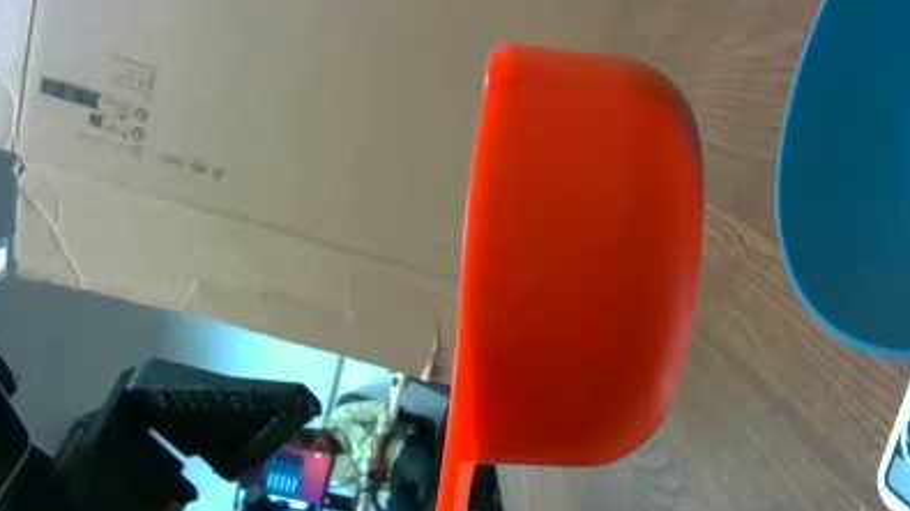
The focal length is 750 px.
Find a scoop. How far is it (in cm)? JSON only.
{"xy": [579, 265], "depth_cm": 9.1}
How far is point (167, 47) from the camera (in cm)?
91.4
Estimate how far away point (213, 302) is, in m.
1.064
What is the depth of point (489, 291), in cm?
9.1
